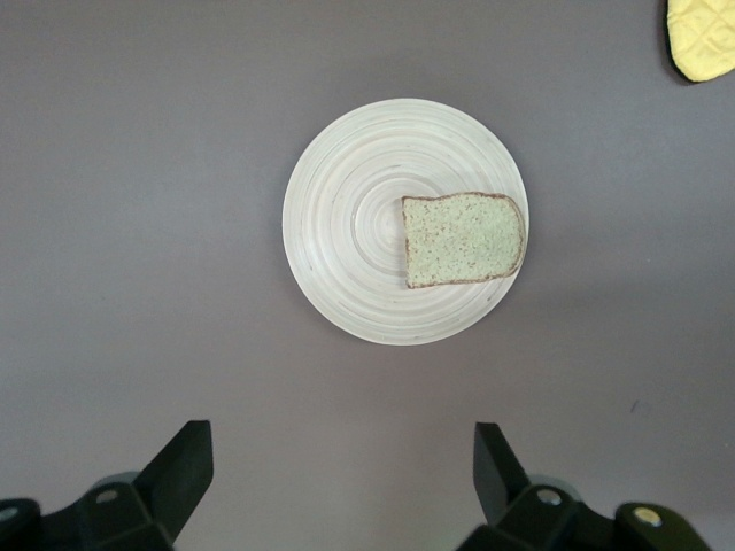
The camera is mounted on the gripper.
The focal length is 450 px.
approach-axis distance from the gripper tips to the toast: 391 mm
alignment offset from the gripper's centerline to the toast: 126 mm to the right and 77 mm up
